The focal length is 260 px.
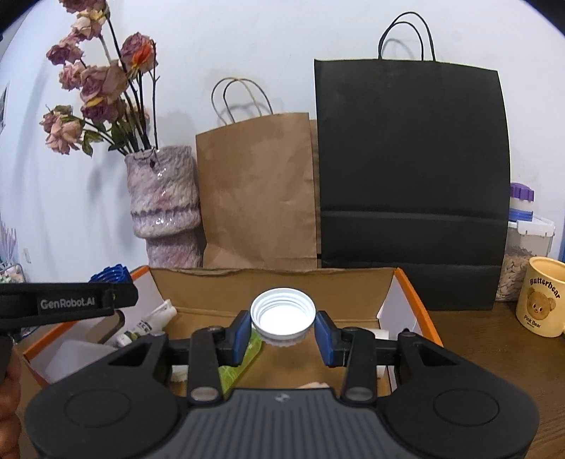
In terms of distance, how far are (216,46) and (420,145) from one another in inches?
16.35

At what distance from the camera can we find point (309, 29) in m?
0.33

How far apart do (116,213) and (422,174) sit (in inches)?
26.86

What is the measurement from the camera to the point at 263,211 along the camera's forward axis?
38.7 cm

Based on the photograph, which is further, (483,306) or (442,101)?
(483,306)

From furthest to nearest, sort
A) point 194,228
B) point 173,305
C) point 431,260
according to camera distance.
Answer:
point 194,228, point 173,305, point 431,260

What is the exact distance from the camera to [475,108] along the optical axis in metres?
0.22

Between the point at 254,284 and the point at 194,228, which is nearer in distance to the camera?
the point at 254,284

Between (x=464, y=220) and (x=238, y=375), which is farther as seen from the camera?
(x=464, y=220)

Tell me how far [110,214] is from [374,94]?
675 millimetres

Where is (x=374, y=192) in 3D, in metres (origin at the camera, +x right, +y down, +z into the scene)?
(0.109, -0.075, 0.295)

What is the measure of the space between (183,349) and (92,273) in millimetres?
872

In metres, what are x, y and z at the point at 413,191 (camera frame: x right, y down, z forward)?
(0.154, -0.076, 0.279)

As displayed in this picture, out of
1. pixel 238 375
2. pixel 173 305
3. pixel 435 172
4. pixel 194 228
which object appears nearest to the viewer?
pixel 238 375

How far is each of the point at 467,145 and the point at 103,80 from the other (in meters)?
0.49

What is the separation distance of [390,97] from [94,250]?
85.5 centimetres

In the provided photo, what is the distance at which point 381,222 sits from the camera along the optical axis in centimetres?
30.2

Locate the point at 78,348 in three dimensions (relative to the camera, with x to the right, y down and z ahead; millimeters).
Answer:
(-185, 84, 172)

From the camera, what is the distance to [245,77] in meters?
0.39

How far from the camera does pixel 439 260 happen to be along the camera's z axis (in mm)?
291

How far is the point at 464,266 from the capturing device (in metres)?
0.28

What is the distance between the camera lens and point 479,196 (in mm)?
250

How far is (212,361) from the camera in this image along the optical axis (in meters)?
0.07
